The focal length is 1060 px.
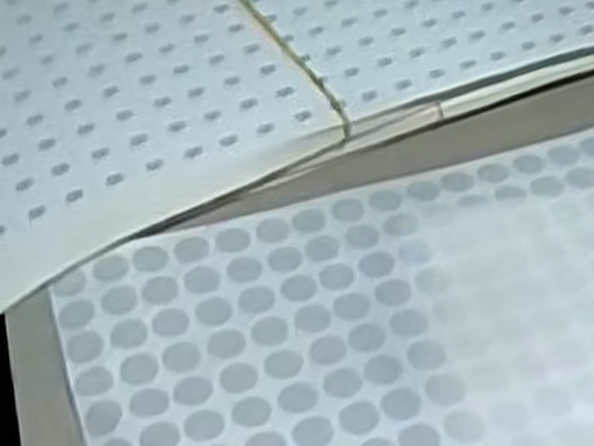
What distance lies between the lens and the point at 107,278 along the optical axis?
29.8 cm

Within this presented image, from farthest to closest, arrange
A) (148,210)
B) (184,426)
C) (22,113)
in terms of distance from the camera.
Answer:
(22,113) > (148,210) > (184,426)

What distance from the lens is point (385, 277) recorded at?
28.8cm

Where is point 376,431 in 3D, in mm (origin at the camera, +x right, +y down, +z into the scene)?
(19, 50, 251)

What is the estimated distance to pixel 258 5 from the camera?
357 mm

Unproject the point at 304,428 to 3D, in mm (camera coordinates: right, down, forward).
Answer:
(2, 50, 256)

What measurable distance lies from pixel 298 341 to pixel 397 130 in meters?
0.088

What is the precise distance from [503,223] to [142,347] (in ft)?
0.349

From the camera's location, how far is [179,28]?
1.152 feet

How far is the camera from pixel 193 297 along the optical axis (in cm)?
29.1

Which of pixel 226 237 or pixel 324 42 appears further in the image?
pixel 324 42

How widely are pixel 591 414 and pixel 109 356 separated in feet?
0.406

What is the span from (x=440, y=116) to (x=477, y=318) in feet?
0.282

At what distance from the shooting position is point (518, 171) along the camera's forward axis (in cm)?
31.7

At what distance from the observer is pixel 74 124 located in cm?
32.3

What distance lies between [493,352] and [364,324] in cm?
3.5

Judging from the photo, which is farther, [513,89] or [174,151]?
[513,89]

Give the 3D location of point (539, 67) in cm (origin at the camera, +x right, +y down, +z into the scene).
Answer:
(7.8, -5.0, 34.1)

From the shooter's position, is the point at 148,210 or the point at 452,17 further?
the point at 452,17

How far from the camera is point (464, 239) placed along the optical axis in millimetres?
296

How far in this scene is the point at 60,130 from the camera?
0.324 meters

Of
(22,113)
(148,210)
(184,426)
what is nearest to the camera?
(184,426)

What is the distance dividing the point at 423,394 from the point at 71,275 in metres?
0.105
